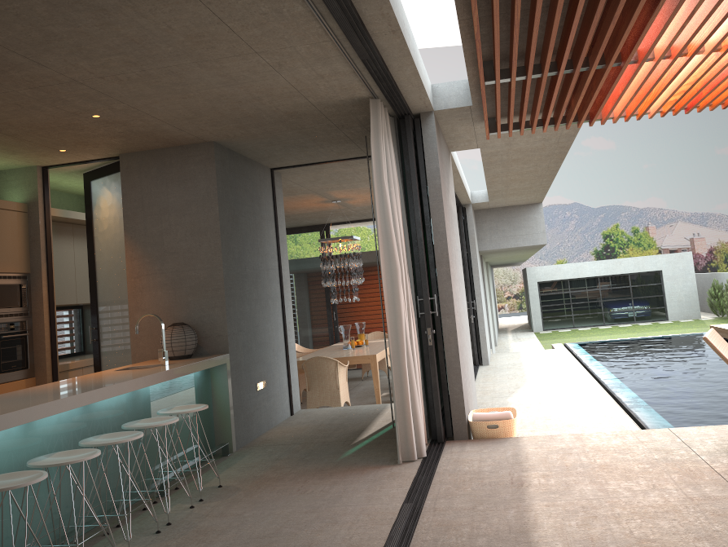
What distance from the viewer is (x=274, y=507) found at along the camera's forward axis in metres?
4.89

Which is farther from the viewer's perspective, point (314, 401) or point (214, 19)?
point (314, 401)

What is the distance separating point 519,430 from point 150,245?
14.5 feet

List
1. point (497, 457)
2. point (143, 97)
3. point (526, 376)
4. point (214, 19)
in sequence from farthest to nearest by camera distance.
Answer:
point (526, 376), point (497, 457), point (143, 97), point (214, 19)

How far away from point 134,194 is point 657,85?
4.94m

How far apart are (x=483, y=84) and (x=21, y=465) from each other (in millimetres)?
3826

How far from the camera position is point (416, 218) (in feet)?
21.0

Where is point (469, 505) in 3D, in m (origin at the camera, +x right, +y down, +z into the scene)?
(0.65, 1.43, 4.58)

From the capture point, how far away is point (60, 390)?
15.7 ft

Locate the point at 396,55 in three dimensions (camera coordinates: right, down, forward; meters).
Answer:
(0.22, -1.50, 4.88)

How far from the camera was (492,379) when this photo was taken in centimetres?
1244

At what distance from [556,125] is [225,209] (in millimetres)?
3322

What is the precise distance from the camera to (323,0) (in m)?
3.73

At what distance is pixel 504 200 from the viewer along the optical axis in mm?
14738

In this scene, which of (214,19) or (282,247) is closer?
(214,19)

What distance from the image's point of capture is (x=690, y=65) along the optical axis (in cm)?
528

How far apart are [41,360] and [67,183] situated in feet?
7.39

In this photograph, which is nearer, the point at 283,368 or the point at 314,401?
the point at 283,368

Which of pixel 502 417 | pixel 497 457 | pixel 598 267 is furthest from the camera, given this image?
pixel 598 267

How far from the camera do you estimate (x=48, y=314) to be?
289 inches

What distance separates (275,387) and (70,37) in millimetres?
4917

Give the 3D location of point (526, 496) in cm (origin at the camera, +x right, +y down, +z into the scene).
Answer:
(103, 140, 466)

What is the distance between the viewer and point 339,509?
471 centimetres
